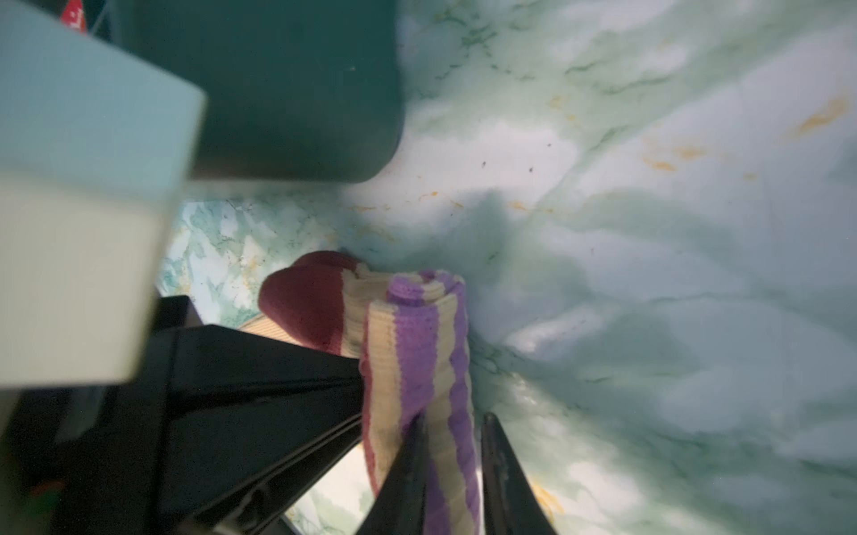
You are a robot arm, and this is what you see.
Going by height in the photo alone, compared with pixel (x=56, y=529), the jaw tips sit higher.
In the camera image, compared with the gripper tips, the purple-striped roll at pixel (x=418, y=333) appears higher.
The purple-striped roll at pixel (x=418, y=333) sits 35 millimetres from the gripper's fingertips.
